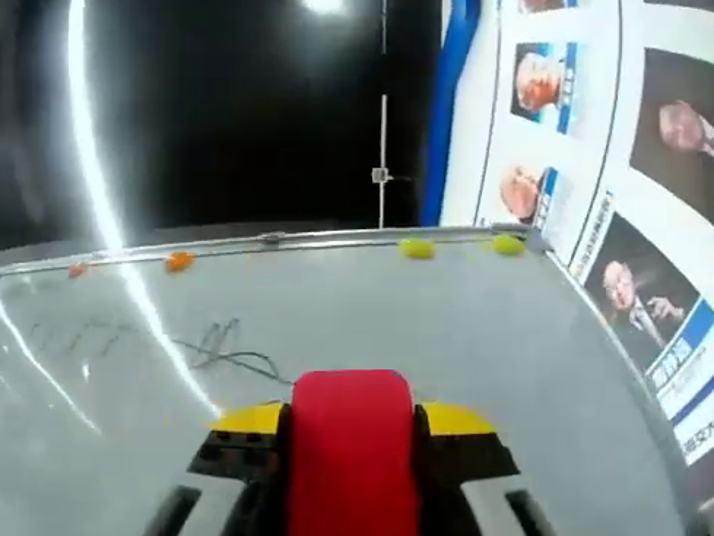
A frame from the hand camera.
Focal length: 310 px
**Question:** Tell me if the red eraser near (352,484) is farther away than the whiteboard near (495,352).
**Answer:** nope

**Question:** Pixel (263,107) vs pixel (320,513), which is nearer the lens?
**Answer:** pixel (320,513)

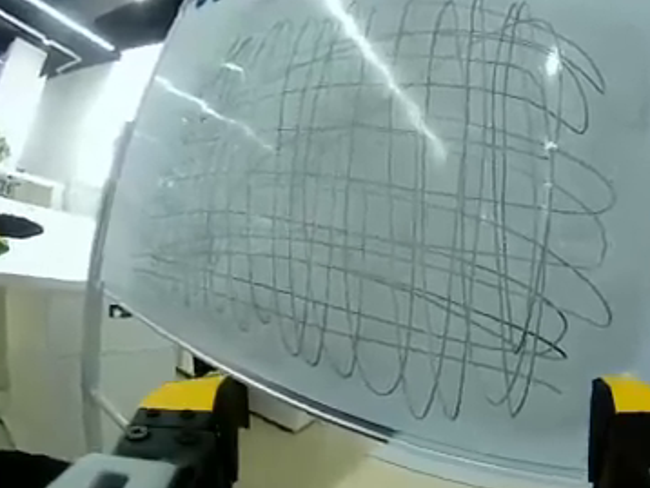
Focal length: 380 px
**Question:** Tell me if the whiteboard near (425,196) is farther away than pixel (327,487).
**Answer:** nope

**Question:** Pixel (474,432) vs pixel (374,37), which is nearer the lens?
**Answer:** pixel (474,432)

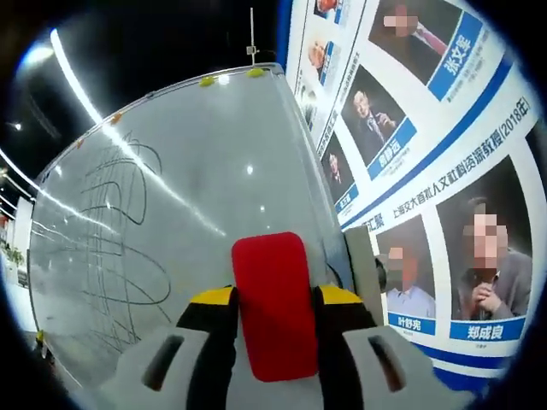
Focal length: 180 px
**Question:** Tell me if the glossy grey-white whiteboard near (188,196) is farther away than the red eraser near (272,301).
**Answer:** yep

**Question:** Pixel (135,107) vs pixel (332,168), which is nearer the lens?
**Answer:** pixel (135,107)

